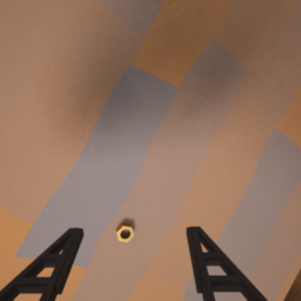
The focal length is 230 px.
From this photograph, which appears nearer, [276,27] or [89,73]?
[89,73]

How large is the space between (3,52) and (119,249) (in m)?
0.173

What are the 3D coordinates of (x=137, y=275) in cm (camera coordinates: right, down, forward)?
(-1.2, 10.9, 20.5)

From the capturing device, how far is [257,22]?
20.5 centimetres

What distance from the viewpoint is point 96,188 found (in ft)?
0.617

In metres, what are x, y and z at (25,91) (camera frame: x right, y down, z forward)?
(-0.089, -0.042, 0.168)

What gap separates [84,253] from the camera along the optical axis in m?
0.192

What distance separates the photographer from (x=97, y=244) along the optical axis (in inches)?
7.62

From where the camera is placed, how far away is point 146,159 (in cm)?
19.5

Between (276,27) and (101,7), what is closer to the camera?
(101,7)

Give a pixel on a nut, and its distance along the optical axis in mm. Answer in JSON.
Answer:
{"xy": [125, 237], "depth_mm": 195}

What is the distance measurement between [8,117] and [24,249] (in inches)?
3.96

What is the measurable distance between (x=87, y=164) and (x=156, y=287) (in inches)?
5.04

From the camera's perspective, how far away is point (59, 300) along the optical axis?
191mm

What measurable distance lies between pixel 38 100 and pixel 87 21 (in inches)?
2.70

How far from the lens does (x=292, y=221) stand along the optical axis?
24.0cm

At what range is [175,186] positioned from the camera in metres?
0.204
